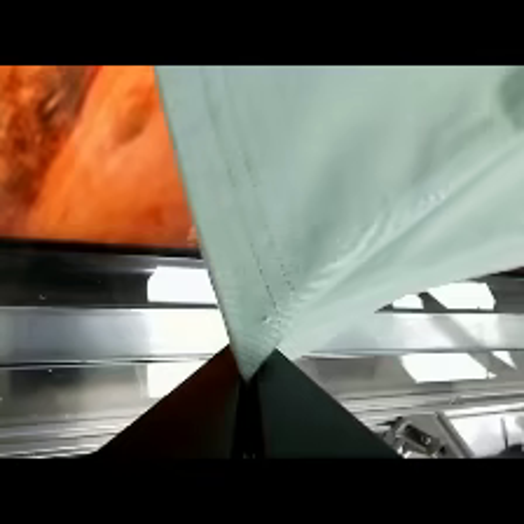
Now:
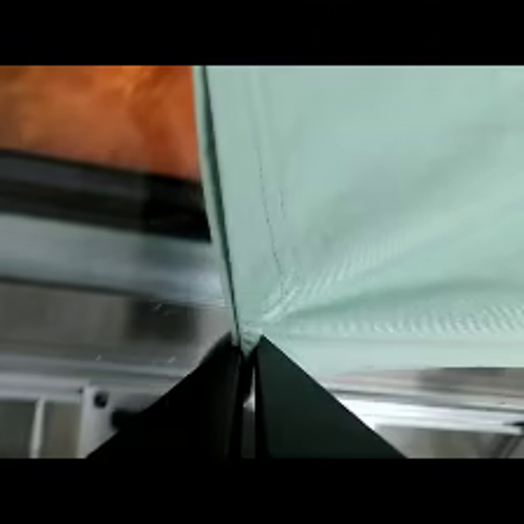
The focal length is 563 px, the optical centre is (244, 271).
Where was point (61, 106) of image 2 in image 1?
out of view
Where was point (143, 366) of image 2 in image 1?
[43, 421]
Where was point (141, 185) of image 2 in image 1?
[27, 262]
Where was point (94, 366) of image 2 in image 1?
out of view
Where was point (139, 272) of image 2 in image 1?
[31, 340]
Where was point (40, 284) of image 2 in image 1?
out of view
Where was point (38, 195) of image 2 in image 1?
out of view
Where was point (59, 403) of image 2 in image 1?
out of view
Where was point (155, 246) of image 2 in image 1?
[47, 316]
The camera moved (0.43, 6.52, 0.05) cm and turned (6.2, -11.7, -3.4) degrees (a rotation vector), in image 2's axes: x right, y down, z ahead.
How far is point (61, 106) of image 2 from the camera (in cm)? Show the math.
Same point in image 1: out of view, so can't triangulate
Depth ≈ 25.9 cm
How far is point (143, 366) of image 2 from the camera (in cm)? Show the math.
Same point in image 1: (43, 421)
Lens distortion: small
Corrected for the turn = (43, 421) rotated by (-6.2, 11.7, 3.4) degrees = (151, 470)
Parallax in y = 470 - 366 = 104 px
Pixels from centre = 470 - 271 = 199 px
Depth = (focal length · move down - pixels from centre · move ahead) / parallax = (563 · 6.52 - 199 · 0.05) / 104 = (3670.76 - 9.95) / 104 = 3660.81 / 104 = 35.2 cm
